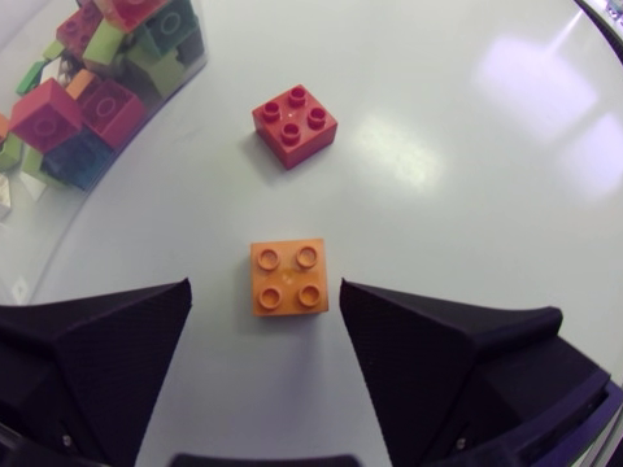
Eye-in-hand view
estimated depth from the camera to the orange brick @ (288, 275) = 12.1 centimeters
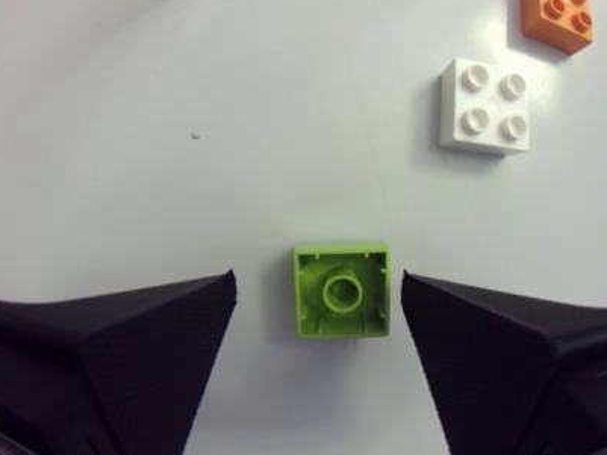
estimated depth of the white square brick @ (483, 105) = 10.3 centimeters
